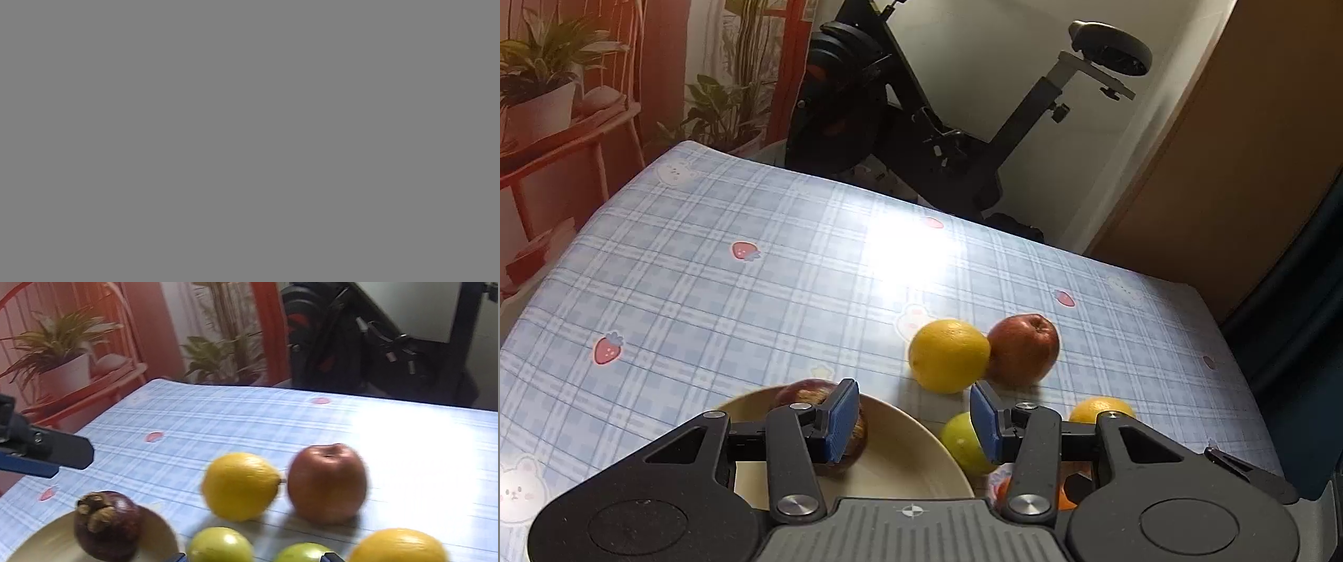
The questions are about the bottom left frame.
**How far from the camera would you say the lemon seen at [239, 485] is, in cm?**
26.7 centimetres

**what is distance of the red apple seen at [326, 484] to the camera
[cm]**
24.7 centimetres

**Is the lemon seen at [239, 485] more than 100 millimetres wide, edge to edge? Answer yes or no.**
no

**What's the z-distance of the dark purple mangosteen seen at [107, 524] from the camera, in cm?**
24.7 centimetres

